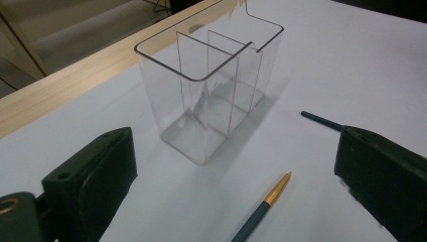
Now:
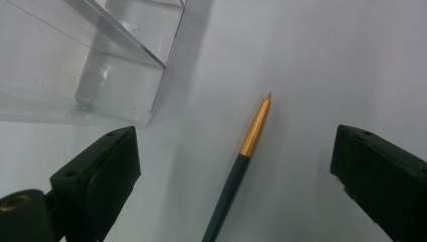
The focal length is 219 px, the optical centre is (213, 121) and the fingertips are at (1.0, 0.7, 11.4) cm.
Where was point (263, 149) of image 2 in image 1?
[280, 207]
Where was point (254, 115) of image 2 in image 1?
[279, 180]
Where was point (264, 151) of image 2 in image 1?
[280, 208]
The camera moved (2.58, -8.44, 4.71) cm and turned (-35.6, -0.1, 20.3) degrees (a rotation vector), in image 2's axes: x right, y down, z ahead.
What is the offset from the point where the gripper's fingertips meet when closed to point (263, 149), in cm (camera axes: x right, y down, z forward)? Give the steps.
Match in image 1: (280, 207)
Lens distortion: small
With the camera's turn undone = (280, 207) rotated by (35.6, 0.1, -20.3) degrees = (281, 40)
Parallax in y = 40 - 149 = -109 px
Pixels from centre = 40 - 121 = -81 px
Depth = (focal length × move down - pixels from centre × move ahead) / parallax = (219 × (-8.44) - (-81) × 4.71) / (-109) = (-1848.36 - (-381.51)) / (-109) = -1466.85 / (-109) = 13.5 cm
Right of the camera = (x - centre x) × depth / focal length = (263 - 213) × 13.5 / 219 = 3.1 cm
Down from the camera = (y - centre y) × depth / focal length = (149 - 121) × 13.5 / 219 = 1.7 cm
From the fingertips = (right, down, depth) - fingertips = (3.1, 1.7, 13.5) - (1.0, 0.7, 11.4) = (2.1, 1.0, 2.1) cm
Is that point where the fingertips would close? no
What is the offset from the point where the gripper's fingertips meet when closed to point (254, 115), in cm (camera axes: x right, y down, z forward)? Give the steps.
Match in image 1: (279, 180)
Lens distortion: small
With the camera's turn undone = (279, 180) rotated by (35.6, 0.1, -20.3) degrees = (275, 12)
Parallax in y = 12 - 115 = -103 px
Pixels from centre = 12 - 121 = -109 px
Depth = (focal length × move down - pixels from centre × move ahead) / parallax = (219 × (-8.44) - (-109) × 4.71) / (-103) = (-1848.36 - (-513.39)) / (-103) = -1334.97 / (-103) = 13.0 cm
Right of the camera = (x - centre x) × depth / focal length = (254 - 213) × 13.0 / 219 = 2.4 cm
Down from the camera = (y - centre y) × depth / focal length = (115 - 121) × 13.0 / 219 = -0.4 cm
From the fingertips = (right, down, depth) - fingertips = (2.4, -0.4, 13.0) - (1.0, 0.7, 11.4) = (1.4, -1.1, 1.6) cm
Is that point where the fingertips would close? no
